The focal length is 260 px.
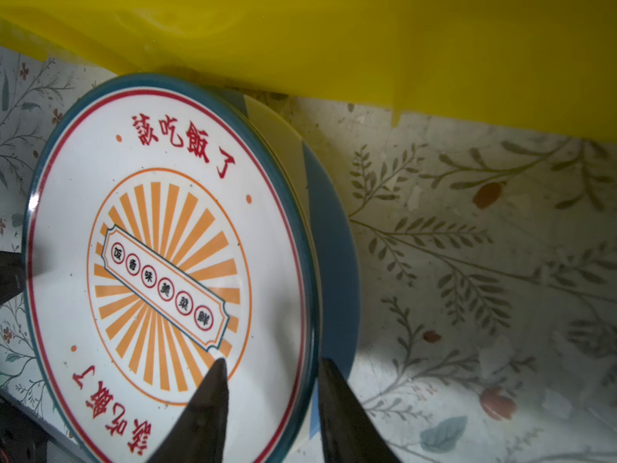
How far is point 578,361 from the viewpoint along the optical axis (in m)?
0.111

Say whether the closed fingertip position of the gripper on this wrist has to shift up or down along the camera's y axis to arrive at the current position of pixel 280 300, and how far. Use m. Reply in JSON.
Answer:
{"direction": "up", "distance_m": 0.022}

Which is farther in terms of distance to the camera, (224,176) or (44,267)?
(44,267)

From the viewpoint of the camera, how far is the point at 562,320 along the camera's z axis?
0.366 feet

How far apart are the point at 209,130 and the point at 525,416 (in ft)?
0.556

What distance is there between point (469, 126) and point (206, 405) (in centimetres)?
13.3

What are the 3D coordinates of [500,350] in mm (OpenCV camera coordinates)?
(76, 45, 117)

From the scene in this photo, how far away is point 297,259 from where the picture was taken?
9.8 cm

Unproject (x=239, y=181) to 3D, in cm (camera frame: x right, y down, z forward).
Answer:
(-3.1, -2.0, 11.0)

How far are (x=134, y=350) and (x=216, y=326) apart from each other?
0.211 ft

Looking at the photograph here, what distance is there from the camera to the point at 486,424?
12.1cm

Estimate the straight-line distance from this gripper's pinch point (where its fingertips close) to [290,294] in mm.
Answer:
27

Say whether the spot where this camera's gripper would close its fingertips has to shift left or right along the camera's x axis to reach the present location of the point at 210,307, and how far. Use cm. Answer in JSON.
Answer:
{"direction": "left", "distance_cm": 3.7}

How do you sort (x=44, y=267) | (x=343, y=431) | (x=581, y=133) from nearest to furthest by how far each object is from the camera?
(x=343, y=431), (x=581, y=133), (x=44, y=267)

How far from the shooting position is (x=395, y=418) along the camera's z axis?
0.428 feet

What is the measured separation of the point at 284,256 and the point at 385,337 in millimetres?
64

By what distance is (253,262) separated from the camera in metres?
0.116

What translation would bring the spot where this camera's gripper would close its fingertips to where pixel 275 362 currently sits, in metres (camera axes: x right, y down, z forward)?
(-0.001, 0.004, 0.016)

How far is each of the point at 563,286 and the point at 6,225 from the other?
0.403 metres

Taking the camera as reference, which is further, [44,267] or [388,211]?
[44,267]

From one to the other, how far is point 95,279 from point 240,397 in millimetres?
118

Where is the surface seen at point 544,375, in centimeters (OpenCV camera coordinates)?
(8.9, 5.2, 11.4)

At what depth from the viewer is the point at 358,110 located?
12.4 cm

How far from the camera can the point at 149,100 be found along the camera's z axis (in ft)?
0.372

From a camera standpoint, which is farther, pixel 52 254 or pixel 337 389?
pixel 52 254

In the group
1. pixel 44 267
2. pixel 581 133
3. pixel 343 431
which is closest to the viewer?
pixel 343 431

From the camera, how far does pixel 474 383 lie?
121 mm
